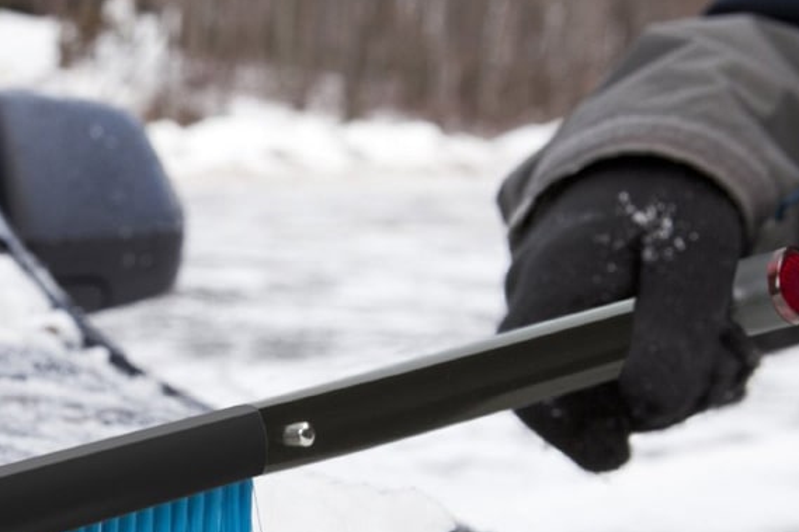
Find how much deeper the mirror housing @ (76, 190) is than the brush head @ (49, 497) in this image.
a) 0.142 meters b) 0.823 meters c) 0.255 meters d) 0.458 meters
b

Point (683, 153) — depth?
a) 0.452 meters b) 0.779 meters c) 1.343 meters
c

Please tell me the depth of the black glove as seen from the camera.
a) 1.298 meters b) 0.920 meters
a

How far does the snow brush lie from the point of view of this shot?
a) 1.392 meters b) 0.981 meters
b

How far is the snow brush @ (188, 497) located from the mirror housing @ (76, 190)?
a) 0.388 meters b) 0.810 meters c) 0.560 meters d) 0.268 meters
b

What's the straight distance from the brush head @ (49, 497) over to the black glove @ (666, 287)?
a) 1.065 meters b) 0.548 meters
b

